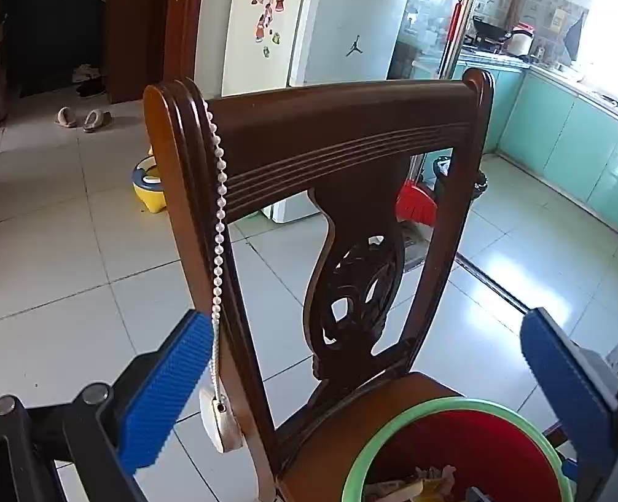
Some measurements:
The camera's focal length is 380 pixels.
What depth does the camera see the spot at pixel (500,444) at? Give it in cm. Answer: 37.0 cm
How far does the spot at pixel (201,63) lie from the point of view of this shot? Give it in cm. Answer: 150.8 cm
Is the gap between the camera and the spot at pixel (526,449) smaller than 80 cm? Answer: yes
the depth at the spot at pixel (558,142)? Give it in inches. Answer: 84.8 in
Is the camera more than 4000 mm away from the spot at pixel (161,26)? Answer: no
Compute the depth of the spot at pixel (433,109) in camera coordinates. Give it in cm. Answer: 37.6 cm
